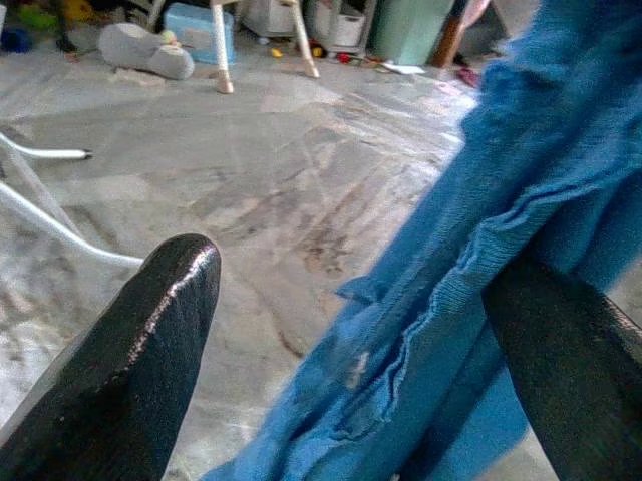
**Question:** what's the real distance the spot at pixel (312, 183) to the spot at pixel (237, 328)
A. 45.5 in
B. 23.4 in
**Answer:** B

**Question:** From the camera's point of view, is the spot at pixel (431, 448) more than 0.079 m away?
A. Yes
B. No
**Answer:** A

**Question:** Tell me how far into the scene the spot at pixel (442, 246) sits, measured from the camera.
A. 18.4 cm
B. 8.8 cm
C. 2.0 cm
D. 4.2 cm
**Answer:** B

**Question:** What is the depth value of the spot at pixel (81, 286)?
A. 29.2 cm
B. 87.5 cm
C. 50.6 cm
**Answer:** B

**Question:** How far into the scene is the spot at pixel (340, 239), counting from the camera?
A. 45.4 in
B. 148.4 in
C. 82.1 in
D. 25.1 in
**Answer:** A

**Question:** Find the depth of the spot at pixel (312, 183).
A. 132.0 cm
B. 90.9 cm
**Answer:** A

